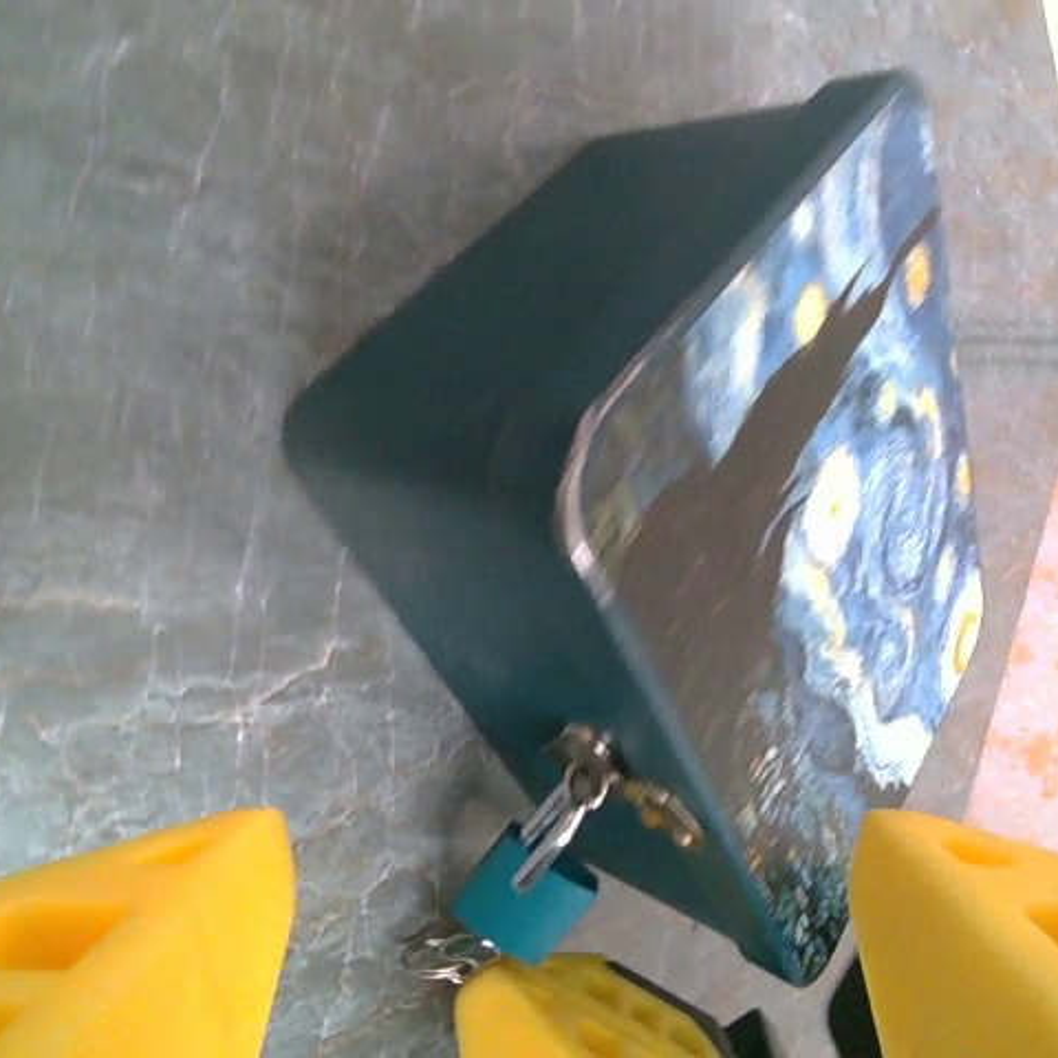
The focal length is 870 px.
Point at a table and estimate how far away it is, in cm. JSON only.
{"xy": [89, 333], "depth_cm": 13.4}
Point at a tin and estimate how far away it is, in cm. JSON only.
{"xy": [505, 508], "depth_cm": 11.9}
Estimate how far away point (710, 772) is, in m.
0.154
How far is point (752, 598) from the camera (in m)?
0.153
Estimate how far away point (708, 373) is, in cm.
13.1
